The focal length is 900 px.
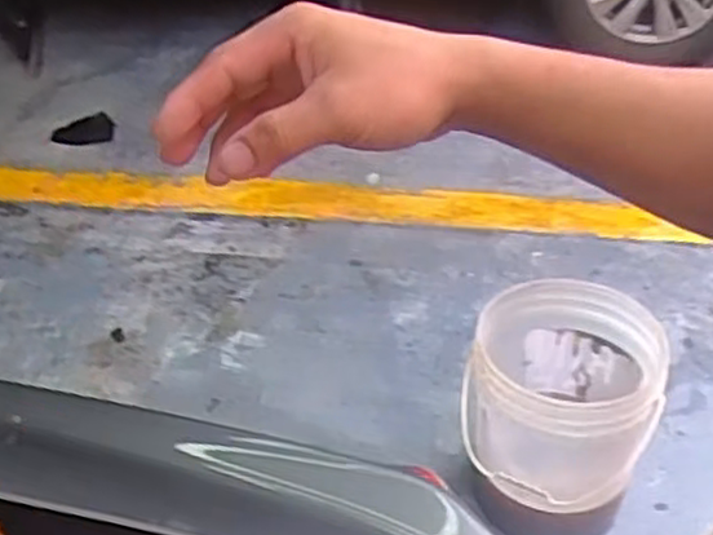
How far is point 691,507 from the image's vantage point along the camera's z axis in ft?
5.098

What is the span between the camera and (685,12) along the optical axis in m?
2.541

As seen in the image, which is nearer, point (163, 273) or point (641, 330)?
point (641, 330)

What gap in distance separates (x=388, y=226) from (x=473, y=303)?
323mm

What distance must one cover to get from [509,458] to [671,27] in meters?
1.668

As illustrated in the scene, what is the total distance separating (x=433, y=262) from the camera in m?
2.030

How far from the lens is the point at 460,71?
410mm

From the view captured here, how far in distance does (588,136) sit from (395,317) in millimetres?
1489

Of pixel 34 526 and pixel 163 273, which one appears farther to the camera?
pixel 163 273

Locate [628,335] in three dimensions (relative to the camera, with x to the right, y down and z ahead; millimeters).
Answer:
(446, 111, 1468)

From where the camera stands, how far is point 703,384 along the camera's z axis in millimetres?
1787

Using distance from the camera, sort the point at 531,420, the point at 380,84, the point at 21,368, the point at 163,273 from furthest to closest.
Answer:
the point at 163,273, the point at 21,368, the point at 531,420, the point at 380,84

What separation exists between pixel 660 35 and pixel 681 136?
2336 millimetres

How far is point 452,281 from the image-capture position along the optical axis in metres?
1.992

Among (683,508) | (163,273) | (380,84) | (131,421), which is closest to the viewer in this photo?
(380,84)

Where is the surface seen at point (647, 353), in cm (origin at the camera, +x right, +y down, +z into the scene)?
(46.3, 13.6, 142.2)

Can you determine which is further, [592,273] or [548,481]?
[592,273]

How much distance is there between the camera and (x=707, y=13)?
100.93 inches

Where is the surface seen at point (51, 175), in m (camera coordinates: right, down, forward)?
(-0.761, -0.230, 2.246)

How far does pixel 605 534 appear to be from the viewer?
1508mm

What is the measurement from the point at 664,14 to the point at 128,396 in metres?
1.821

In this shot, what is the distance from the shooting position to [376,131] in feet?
1.323

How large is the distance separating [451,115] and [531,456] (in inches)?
41.34
